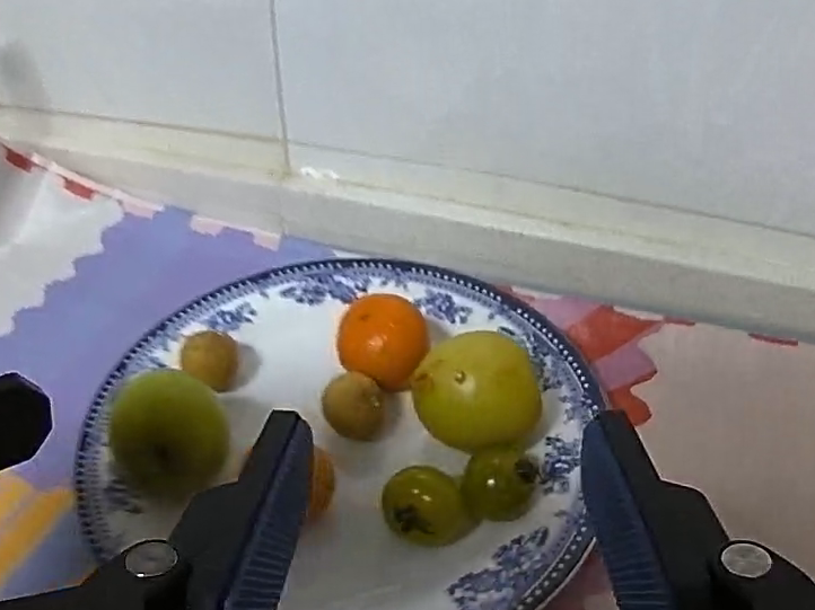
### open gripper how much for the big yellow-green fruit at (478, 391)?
That'd be about 47 mm.

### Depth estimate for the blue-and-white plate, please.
Around 207 mm.

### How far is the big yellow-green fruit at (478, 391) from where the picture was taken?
246 mm or so.

